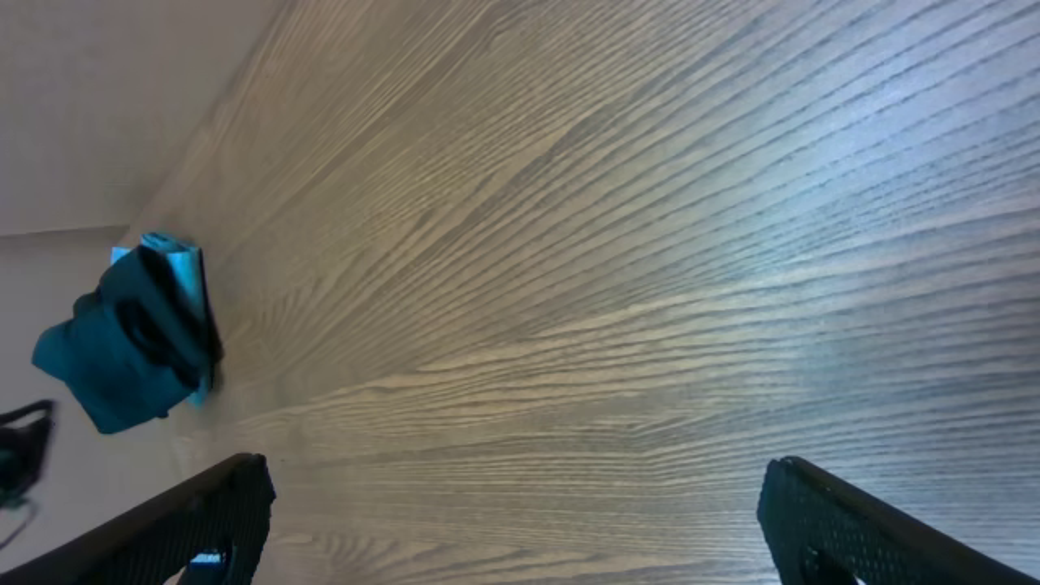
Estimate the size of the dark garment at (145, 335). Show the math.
Physical span: about 18.4 cm
Opposite edges: (79, 400), (181, 300)
Span in pixels = sqrt((181 - 79)^2 + (400 - 300)^2) = 143 px
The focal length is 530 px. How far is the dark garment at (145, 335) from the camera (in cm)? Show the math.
Distance = focal length * physical span / span in pixels = 530 * 18.4 / 143 = 68.2 cm
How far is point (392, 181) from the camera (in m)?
0.451
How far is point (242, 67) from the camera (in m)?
0.575
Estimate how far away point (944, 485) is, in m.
0.242
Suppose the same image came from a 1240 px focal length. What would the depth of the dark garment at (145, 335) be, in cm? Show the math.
Distance = focal length * physical span / span in pixels = 1240 * 18.4 / 143 = 159.6 cm
